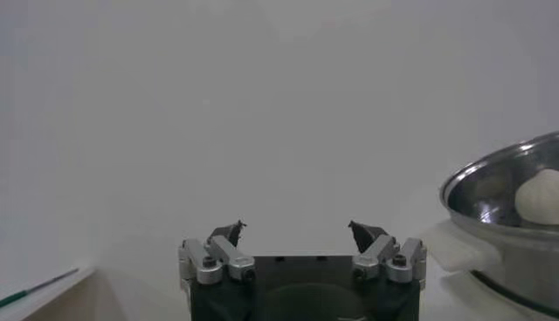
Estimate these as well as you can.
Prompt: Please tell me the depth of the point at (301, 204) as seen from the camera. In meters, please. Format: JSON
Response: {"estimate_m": 0.62}

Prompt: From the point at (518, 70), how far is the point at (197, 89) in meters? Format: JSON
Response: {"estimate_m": 0.65}

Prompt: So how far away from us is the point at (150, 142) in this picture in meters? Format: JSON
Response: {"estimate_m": 0.60}

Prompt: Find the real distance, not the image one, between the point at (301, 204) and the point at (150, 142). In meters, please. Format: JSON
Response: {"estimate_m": 0.34}

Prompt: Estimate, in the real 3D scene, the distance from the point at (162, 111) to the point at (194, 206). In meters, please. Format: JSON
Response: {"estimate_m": 0.21}

